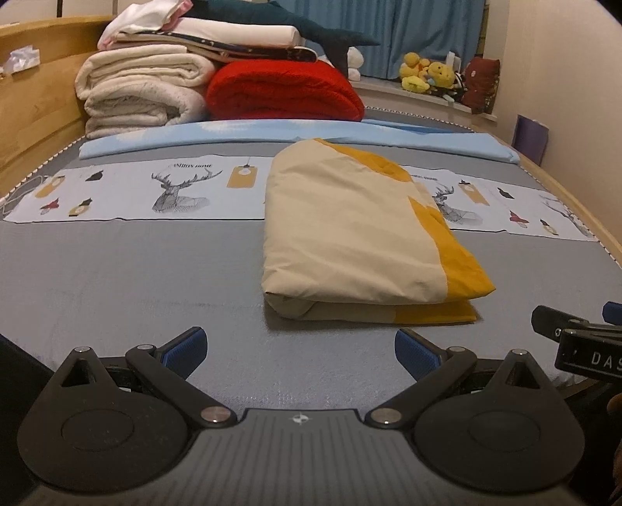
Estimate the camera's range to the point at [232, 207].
~52.6 cm
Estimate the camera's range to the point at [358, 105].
~92.2 cm
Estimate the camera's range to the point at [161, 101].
~80.6 cm
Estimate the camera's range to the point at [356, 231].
~35.6 cm
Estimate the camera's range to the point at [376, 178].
~47.6 cm
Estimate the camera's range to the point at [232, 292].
~36.4 cm
